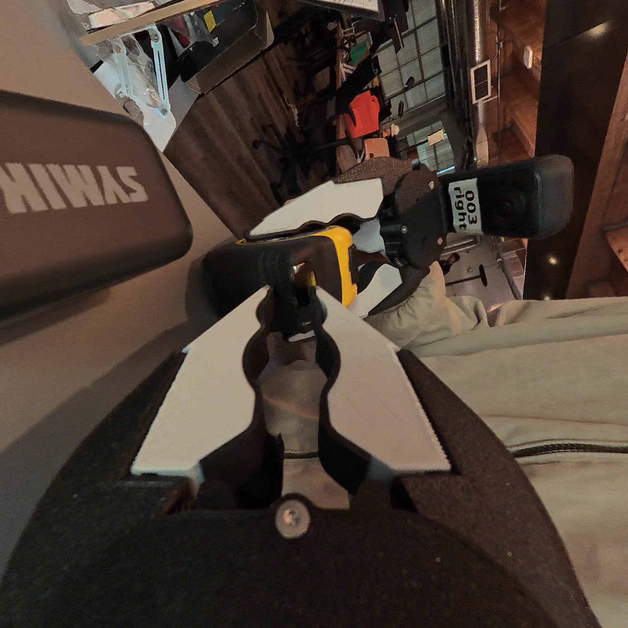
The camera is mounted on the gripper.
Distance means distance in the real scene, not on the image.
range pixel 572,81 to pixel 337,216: 429.0 cm
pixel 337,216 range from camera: 20.2 cm
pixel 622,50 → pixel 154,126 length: 407.4 cm
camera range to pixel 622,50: 282.0 cm
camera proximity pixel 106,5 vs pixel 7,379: pixel 7,379
